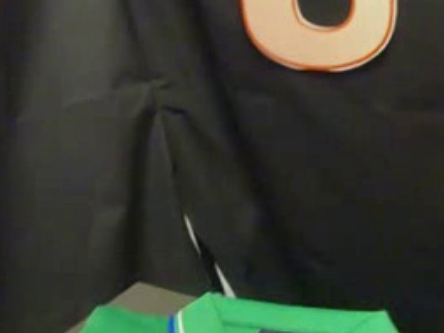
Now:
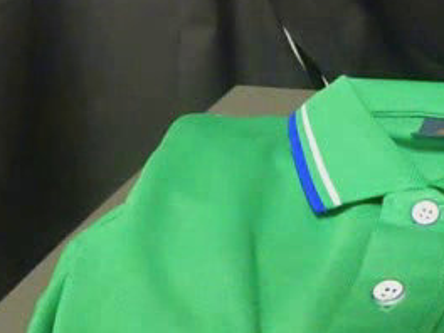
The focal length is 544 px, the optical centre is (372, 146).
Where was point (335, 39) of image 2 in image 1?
[229, 229]
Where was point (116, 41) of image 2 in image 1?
[39, 202]
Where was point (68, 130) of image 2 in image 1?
out of view
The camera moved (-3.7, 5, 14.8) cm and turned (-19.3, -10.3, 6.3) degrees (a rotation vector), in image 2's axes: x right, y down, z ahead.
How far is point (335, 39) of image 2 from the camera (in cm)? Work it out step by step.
Match in image 1: (229, 229)
Lens distortion: too large to triangulate
Depth ≈ 91.1 cm
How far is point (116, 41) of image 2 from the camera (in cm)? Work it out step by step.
Match in image 1: (39, 202)
Lens distortion: too large to triangulate
Depth ≈ 65.9 cm
